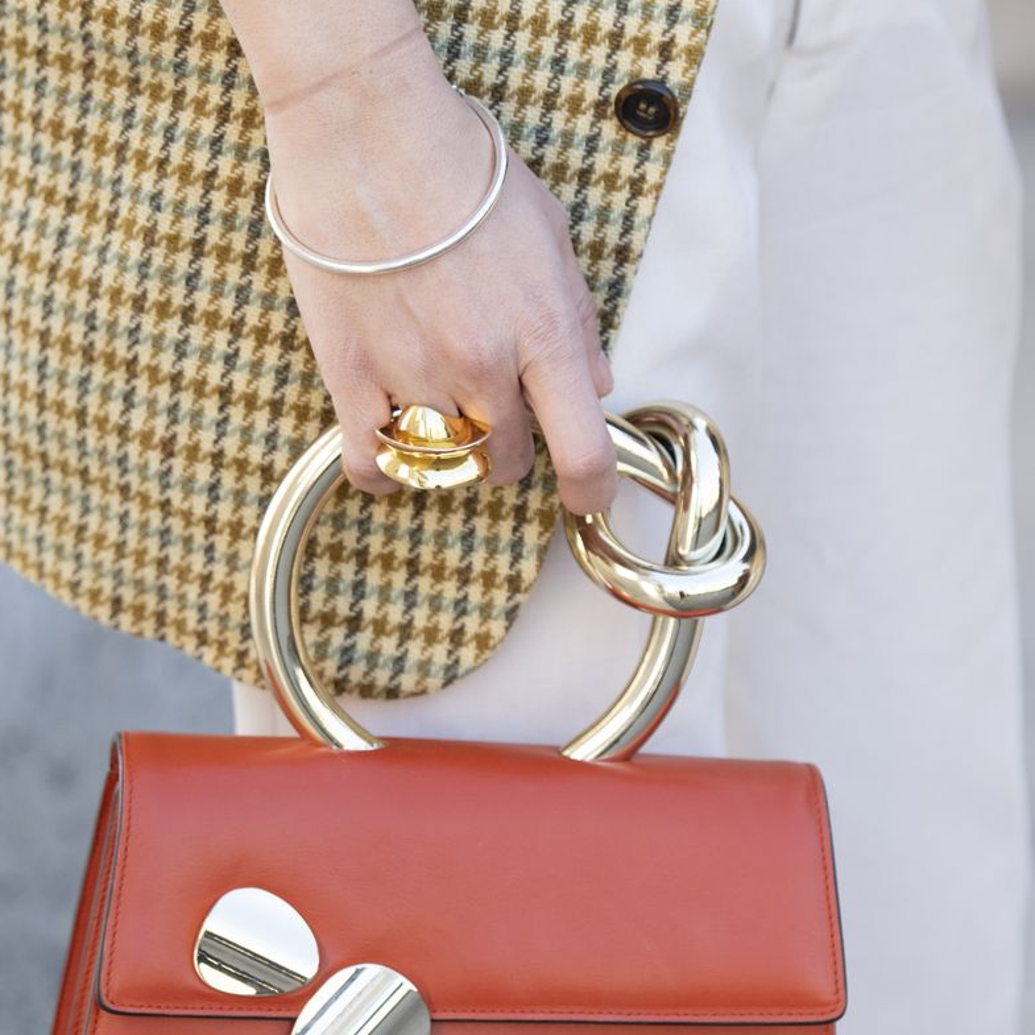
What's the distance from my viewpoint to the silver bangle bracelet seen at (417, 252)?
0.722 meters.
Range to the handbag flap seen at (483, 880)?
0.764 meters.
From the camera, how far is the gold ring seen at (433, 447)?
0.741 meters.
